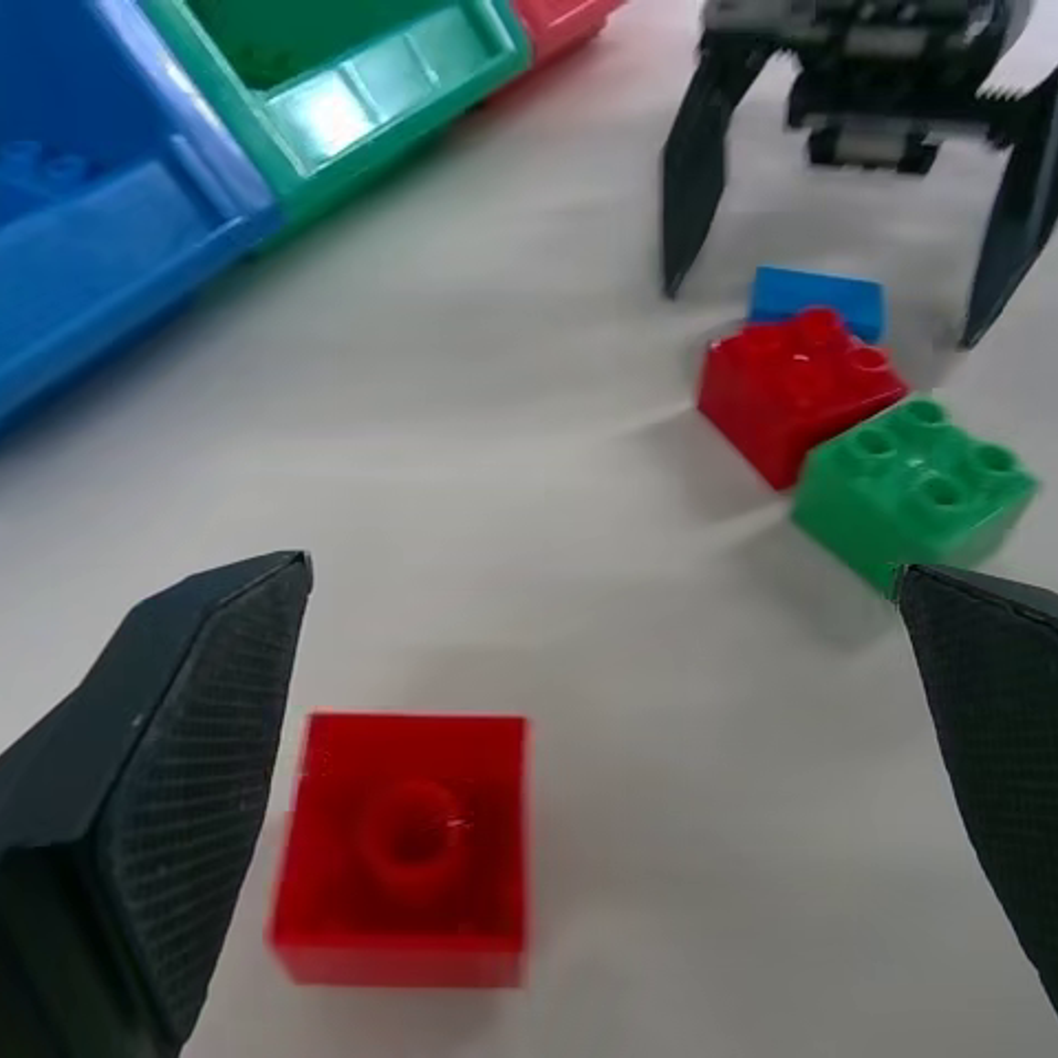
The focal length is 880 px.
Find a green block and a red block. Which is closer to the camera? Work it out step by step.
Green block: at (904, 490), depth ~ 16.4 cm
Red block: at (404, 887), depth ~ 10.8 cm
Compare the depths: 10.8 < 16.4
Answer: red block
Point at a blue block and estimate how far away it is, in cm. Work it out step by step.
Position in the image: (781, 292)
Edges: (752, 290), (884, 314)
Apparent size = sqrt((884 - 752)**2 + (314 - 290)**2) = 134 px
True size ~ 3.3 cm
Distance from the camera = focal length * true size / apparent size = 880 * 3.3 / 134 = 21.7 cm
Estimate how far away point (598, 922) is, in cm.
12.1
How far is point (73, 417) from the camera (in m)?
0.204
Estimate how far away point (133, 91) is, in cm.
18.9
